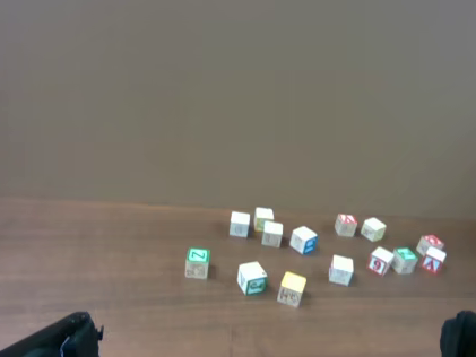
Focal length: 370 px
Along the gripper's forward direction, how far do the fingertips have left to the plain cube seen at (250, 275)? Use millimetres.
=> 329mm
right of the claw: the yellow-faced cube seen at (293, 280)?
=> Yes
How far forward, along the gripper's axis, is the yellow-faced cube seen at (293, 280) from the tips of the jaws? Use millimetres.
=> 327mm
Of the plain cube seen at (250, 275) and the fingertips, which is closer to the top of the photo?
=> The plain cube seen at (250, 275)
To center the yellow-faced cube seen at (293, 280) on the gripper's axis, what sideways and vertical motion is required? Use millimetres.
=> Right 24mm, down 241mm
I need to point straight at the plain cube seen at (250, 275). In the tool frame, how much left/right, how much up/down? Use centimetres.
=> Left 3.4cm, down 23.3cm
